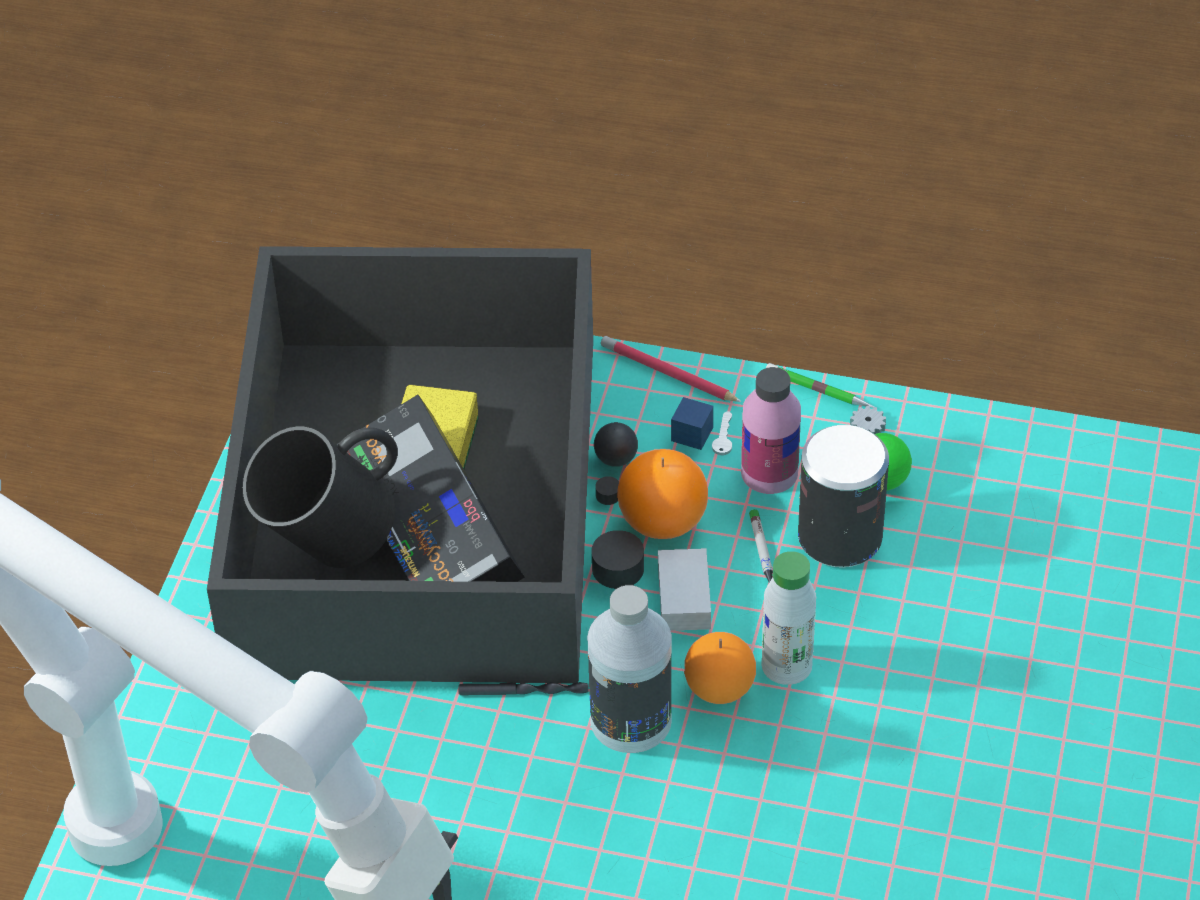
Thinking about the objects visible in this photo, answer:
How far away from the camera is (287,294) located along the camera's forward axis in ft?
8.706

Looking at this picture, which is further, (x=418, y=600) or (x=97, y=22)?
(x=97, y=22)

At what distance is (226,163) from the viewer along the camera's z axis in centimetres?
384.7

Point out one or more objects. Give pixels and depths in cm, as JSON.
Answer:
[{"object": "box", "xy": [435, 504], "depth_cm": 247.0}, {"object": "cube", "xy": [692, 423], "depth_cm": 259.2}]

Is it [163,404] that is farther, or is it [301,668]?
[163,404]

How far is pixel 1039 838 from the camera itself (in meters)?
2.324

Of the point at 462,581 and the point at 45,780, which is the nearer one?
the point at 462,581

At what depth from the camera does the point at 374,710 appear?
7.946ft

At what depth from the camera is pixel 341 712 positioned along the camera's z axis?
201.5 cm

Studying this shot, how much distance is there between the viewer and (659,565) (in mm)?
2491

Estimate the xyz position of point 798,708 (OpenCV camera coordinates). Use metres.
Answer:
(0.165, 0.215, 2.415)

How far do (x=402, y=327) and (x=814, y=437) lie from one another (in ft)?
1.426

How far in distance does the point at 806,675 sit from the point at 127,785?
1.872ft

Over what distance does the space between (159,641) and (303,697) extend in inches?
4.45

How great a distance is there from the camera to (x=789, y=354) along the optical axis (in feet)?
11.789

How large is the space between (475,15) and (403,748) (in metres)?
1.854

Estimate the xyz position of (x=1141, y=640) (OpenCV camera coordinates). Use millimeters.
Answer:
(459, 161, 2456)

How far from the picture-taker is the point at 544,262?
261.3 cm
